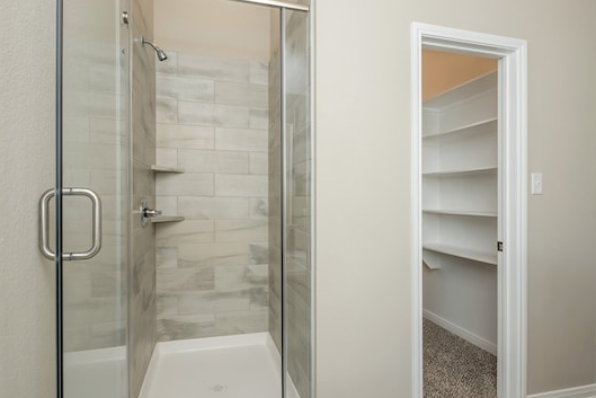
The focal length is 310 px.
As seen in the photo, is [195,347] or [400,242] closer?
[400,242]

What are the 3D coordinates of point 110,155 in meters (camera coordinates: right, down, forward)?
(-0.75, -0.17, 1.24)

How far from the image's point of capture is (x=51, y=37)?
850mm

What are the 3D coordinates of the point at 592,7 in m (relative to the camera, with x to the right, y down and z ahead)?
(1.73, -1.13, 2.02)

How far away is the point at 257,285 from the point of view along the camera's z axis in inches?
104

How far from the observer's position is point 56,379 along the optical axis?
77cm

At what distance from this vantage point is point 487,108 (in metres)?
2.67

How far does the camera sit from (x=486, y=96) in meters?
2.68

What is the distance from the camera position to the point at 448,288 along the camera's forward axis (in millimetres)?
3024

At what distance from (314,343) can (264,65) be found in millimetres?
2251

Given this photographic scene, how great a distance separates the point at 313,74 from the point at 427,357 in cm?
219

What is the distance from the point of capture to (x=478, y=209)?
2.74 m

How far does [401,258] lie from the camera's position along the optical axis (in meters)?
1.62

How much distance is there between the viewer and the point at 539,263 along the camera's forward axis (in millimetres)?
1826

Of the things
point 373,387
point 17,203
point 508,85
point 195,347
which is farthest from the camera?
point 195,347

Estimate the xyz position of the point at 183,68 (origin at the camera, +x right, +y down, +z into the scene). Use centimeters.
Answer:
(-92, -103, 252)

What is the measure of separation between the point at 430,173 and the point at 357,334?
1808mm

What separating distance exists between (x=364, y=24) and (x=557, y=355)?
2134 millimetres

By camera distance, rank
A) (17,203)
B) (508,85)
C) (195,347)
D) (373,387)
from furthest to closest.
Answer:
(195,347), (508,85), (373,387), (17,203)

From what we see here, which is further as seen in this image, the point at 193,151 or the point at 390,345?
the point at 193,151

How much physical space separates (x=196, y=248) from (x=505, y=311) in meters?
2.13

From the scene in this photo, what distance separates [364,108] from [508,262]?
1180 millimetres
